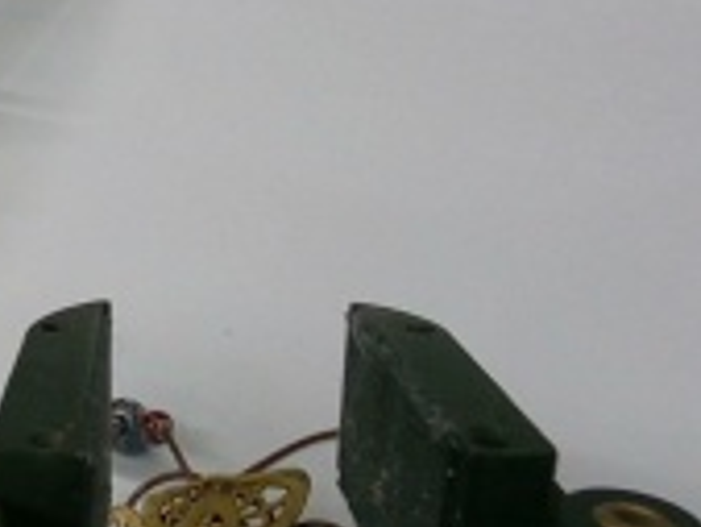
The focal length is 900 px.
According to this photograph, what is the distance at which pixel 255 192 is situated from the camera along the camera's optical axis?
0.659ft

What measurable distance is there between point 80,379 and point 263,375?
0.09 metres

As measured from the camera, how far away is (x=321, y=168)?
8.07 inches

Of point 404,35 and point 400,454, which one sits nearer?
point 400,454

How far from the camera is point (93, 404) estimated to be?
0.261 ft

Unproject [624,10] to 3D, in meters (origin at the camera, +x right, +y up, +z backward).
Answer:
(0.062, 0.059, -0.234)

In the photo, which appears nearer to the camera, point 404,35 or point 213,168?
point 213,168

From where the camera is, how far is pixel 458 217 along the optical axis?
194mm

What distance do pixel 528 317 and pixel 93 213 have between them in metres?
0.10

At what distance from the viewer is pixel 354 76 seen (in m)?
0.22

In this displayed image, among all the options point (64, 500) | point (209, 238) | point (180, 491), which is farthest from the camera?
point (209, 238)

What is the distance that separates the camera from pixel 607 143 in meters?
0.21

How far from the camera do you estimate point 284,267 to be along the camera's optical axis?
0.19 metres

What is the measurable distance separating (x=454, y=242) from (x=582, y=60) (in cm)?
6.2

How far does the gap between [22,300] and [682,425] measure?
12.6 cm

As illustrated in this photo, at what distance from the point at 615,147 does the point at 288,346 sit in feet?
0.27

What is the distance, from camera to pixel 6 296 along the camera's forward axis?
0.604ft

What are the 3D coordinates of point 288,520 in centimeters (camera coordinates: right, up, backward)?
(-0.9, -3.8, -13.2)

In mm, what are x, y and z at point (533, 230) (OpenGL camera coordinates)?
(35, 6, -192)

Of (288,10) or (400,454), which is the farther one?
(288,10)

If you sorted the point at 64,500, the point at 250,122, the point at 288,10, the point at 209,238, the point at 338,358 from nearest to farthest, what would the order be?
the point at 64,500 → the point at 338,358 → the point at 209,238 → the point at 250,122 → the point at 288,10

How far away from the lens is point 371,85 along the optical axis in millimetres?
222
